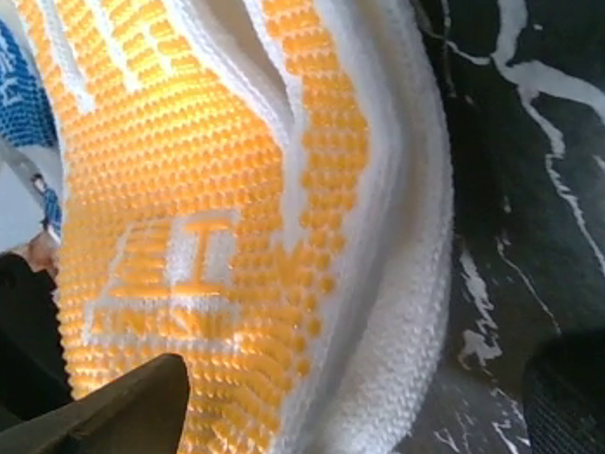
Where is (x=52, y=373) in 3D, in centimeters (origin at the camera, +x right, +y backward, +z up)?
(-7.4, -20.6, -4.4)

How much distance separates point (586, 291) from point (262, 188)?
65 mm

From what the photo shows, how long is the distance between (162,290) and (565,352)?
0.090m

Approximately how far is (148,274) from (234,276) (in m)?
0.034

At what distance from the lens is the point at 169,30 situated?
14.0 centimetres

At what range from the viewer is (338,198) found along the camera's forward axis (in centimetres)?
11.1

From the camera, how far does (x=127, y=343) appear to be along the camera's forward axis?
0.551 feet

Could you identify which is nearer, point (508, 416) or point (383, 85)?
point (383, 85)

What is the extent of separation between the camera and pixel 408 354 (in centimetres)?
11.6

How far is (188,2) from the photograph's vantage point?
0.425 ft

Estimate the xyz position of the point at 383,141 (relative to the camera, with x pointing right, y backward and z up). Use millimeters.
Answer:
(12, -103, 13)

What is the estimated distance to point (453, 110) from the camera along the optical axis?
0.117 metres

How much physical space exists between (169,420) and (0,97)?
334 mm

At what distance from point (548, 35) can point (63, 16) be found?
0.420 feet

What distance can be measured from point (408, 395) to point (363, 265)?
0.089 ft

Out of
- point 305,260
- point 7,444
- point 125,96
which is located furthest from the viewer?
point 125,96

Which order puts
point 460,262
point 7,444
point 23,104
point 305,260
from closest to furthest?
point 7,444 → point 305,260 → point 460,262 → point 23,104

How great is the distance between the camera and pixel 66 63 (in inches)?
7.24

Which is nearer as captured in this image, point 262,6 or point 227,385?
point 262,6

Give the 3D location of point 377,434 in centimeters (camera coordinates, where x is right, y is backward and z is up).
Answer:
(1.4, -12.2, -3.8)

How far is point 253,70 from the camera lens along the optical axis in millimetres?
128

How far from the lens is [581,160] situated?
10.0cm

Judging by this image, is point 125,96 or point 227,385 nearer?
point 227,385
